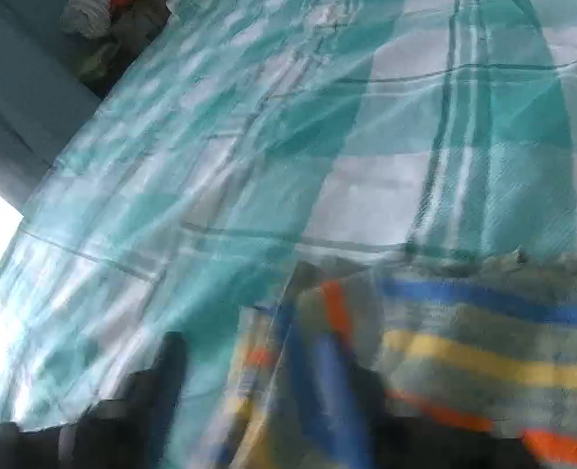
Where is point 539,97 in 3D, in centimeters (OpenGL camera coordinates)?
(17.0, 9.1, -18.4)

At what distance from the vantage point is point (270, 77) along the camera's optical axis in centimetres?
39.8

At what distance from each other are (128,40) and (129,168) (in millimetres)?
1708

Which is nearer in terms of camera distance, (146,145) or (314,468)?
(314,468)

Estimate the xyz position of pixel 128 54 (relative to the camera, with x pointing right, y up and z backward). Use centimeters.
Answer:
(-89.1, 105.2, -174.0)

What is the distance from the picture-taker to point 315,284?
19.3cm

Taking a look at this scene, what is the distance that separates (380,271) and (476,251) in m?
0.05

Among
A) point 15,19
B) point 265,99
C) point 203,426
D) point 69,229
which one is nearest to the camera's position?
point 203,426

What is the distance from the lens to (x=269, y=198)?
265 millimetres

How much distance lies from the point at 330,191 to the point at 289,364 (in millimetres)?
118

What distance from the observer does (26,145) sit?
4.757ft

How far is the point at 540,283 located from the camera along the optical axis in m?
0.13

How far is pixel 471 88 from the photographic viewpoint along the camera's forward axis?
222 mm

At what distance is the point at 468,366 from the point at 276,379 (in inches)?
3.61

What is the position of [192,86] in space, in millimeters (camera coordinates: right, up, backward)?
(-155, 249, -552)

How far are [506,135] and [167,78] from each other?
729 mm

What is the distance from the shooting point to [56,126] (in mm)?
1525

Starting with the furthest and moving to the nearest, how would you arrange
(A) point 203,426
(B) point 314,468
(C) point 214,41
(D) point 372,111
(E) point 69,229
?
(C) point 214,41 → (E) point 69,229 → (D) point 372,111 → (A) point 203,426 → (B) point 314,468

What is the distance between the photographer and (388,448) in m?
0.07

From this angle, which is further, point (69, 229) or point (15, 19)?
point (15, 19)

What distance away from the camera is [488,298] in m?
0.14

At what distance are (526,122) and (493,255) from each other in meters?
0.10

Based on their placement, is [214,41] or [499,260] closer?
[499,260]
